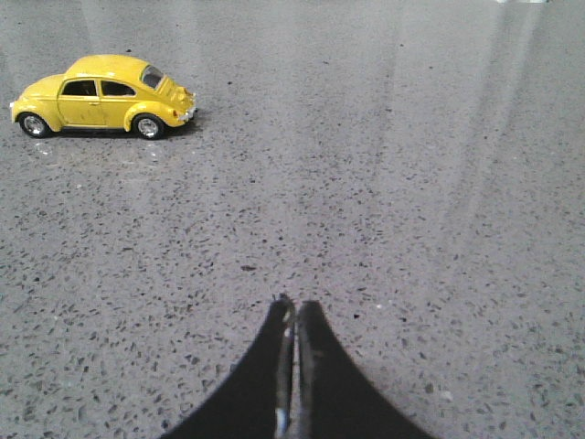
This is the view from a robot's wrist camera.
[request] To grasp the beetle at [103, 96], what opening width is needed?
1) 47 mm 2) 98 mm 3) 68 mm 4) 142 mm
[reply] 1
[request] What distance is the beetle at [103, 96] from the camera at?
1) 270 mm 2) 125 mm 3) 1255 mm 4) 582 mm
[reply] 1
